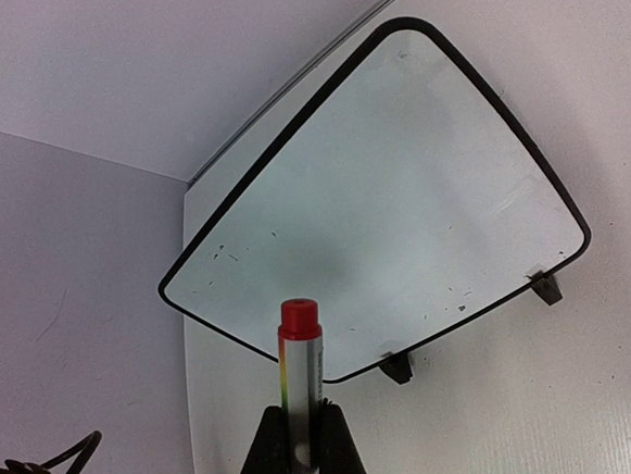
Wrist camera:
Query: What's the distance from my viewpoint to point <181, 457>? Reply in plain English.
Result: Seen from the camera, point <181, 457> lies at a depth of 64 centimeters.
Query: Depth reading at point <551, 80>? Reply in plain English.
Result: Looking through the camera, point <551, 80> is about 28 centimeters away.
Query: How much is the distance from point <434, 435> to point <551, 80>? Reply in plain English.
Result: From point <434, 435> to point <551, 80> it is 35 centimeters.
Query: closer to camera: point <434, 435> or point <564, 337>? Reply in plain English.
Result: Of point <434, 435> and point <564, 337>, the camera is closer to point <564, 337>.
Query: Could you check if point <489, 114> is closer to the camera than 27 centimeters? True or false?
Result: true
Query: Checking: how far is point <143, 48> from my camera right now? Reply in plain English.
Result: In camera coordinates, point <143, 48> has a depth of 51 centimeters.
